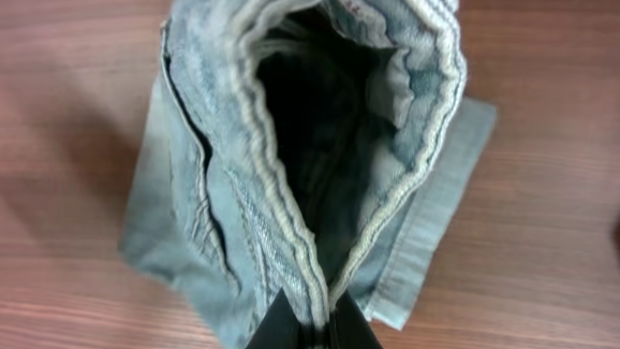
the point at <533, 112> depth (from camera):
10.8 inches
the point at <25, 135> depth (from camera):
13.5 inches
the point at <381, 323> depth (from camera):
12.4 inches
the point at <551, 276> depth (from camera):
11.3 inches
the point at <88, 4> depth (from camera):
12.5 inches
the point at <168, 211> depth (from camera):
13.0 inches
